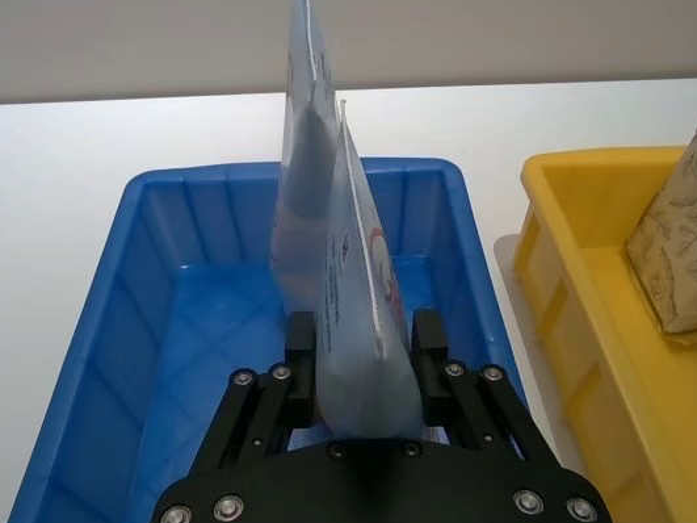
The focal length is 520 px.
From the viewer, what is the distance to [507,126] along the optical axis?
17.13 inches

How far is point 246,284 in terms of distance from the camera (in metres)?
0.327

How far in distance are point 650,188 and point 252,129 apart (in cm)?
29.6

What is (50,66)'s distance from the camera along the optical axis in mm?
422

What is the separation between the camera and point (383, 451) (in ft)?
0.397

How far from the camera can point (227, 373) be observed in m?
0.290

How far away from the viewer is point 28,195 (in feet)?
1.258

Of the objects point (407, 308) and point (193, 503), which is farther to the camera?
point (407, 308)

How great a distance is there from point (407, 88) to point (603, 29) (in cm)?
17.8

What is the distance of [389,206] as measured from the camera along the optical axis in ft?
1.064

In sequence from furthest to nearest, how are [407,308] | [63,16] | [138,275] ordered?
[63,16] > [407,308] > [138,275]

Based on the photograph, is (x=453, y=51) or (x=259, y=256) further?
(x=453, y=51)

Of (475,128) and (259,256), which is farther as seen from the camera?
(475,128)

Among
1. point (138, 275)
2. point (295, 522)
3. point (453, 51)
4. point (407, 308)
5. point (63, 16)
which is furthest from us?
point (453, 51)

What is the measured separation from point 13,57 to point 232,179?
10.40 inches

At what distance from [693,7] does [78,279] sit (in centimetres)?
54.1

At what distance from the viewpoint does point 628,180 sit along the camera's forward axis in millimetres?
302

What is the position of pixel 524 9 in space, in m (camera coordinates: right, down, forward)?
(0.148, -0.211, 0.436)

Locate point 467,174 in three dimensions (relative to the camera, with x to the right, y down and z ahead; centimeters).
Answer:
(9.2, -6.7, 39.9)

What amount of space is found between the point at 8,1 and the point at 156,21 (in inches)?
4.06

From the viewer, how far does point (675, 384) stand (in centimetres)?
27.8

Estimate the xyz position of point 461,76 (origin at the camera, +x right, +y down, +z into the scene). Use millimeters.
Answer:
(104, -170, 478)

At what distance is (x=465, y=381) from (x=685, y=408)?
19.2 cm
